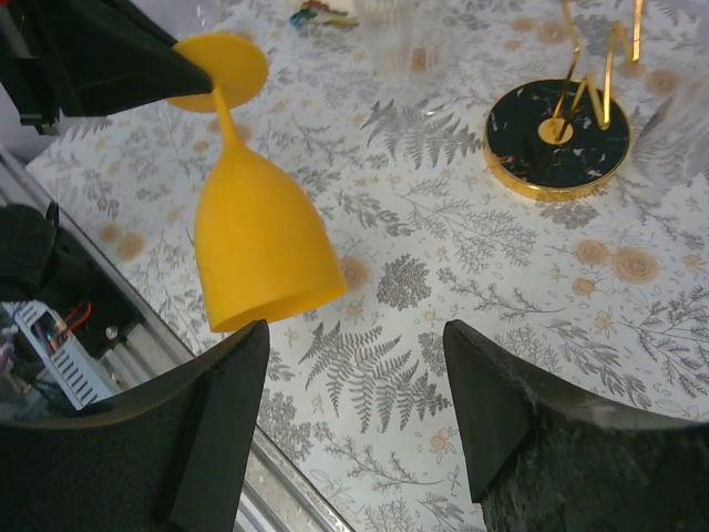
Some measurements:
Which sits further from the lens, the point at (x=43, y=153) or the point at (x=47, y=282)?
[a] the point at (x=43, y=153)
[b] the point at (x=47, y=282)
Answer: a
Which sits further from the lens, the point at (x=507, y=397) or the point at (x=684, y=185)?
[a] the point at (x=684, y=185)
[b] the point at (x=507, y=397)
Answer: a
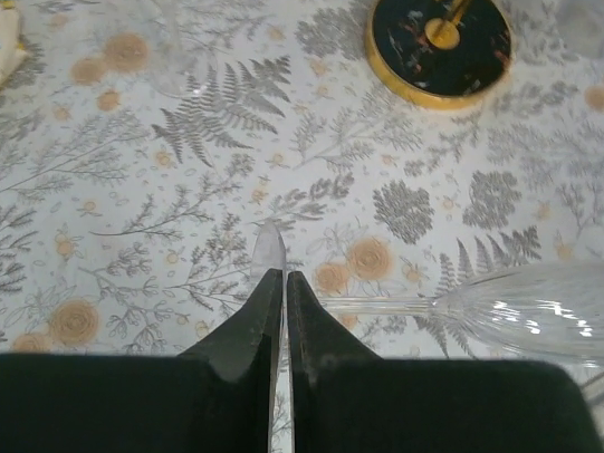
Which sits further from the lens, the point at (x=5, y=38) or the point at (x=562, y=128)?
[a] the point at (x=562, y=128)
[b] the point at (x=5, y=38)
Answer: a
